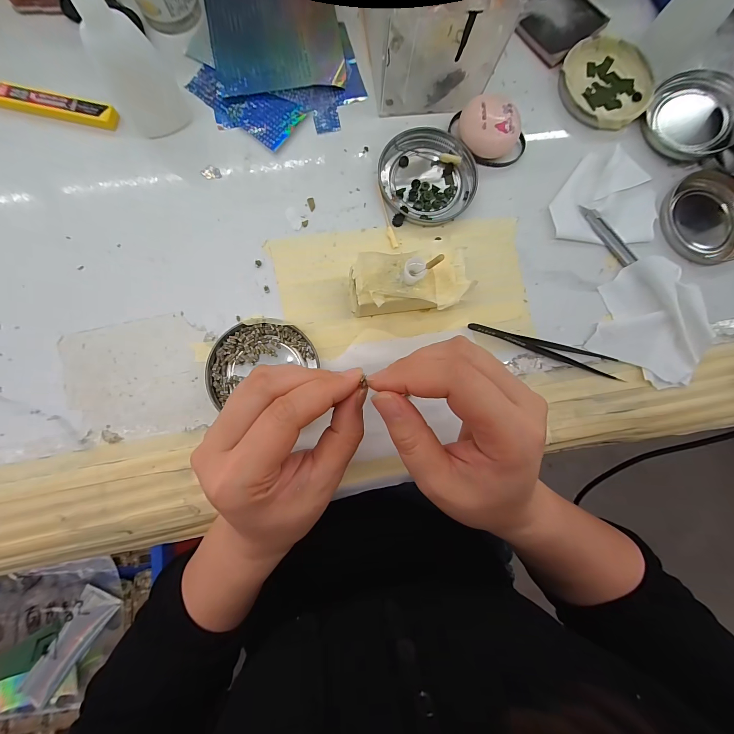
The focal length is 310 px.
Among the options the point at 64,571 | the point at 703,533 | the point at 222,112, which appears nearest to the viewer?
the point at 222,112

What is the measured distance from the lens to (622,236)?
0.26 metres

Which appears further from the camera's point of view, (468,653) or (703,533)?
(703,533)

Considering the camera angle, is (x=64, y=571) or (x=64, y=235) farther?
(x=64, y=571)

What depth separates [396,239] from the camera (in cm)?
25.3

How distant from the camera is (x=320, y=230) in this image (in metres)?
0.25

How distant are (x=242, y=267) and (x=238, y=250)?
0.046 ft

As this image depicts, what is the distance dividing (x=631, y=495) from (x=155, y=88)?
156.2 cm

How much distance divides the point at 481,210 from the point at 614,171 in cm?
11.2

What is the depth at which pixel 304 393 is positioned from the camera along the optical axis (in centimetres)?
14.5

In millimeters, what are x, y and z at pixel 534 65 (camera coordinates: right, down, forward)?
(146, -262, 273)

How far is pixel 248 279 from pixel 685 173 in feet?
1.26

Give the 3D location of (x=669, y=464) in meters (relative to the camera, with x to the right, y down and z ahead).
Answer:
(1.121, 0.363, 1.165)

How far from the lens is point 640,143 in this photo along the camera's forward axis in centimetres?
27.2

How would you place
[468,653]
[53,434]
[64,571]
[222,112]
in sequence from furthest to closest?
[64,571] > [222,112] > [53,434] > [468,653]

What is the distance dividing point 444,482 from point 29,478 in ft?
0.93

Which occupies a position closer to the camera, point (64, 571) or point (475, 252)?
point (475, 252)

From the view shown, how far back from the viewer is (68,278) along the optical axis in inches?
9.25

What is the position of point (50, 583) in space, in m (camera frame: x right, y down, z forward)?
(-0.461, 0.316, 0.458)

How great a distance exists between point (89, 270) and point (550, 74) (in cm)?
41.6

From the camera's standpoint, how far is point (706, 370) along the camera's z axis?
0.818 feet

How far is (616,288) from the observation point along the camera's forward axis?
0.842 ft

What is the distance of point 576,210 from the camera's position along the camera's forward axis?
10.24 inches
